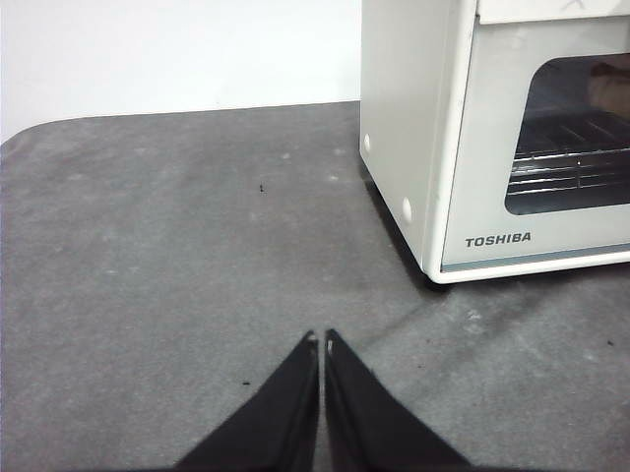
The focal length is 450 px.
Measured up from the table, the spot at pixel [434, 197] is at 85mm.
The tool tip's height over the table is 113mm.
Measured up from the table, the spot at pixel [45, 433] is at 0mm.
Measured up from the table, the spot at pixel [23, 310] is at 0mm.
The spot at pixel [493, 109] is 136mm above the table.
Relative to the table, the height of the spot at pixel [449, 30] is 172mm.
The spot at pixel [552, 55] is 160mm above the table.
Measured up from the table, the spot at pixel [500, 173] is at 100mm.
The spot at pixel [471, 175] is 100mm above the table.
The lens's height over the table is 208mm.
